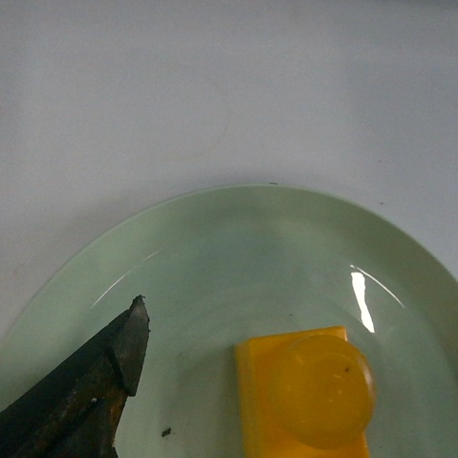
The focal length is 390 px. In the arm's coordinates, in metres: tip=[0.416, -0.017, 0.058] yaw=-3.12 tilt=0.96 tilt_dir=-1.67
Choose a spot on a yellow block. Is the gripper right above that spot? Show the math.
Yellow block: at (309, 391)
Going straight down, the gripper lands at: (301, 324)
Gap right in the picture ≈ 0.000 m
Gap up in the picture ≈ -0.017 m
Picture right, in the arm's axes = (cos(yaw), sin(yaw)) = (cos(-3.12), sin(-3.12)) = (-1.000, -0.022)
Picture up, in the arm's axes = (-sin(yaw), cos(yaw)) = (0.022, -1.000)
Move = gap right × picture right + gap up × picture up = 0.000 × (-1.000, -0.022) + (-0.017) × (0.022, -1.000) = (0.000, 0.017) m
Target = tip + move = (0.416, -0.017) + (0.000, 0.017) = (0.416, 0.000) m
Distance to move = √(0.000² + 0.017²) = 0.017 m
Lined up (within 0.02 m)? 0.017 < 0.02, so yes
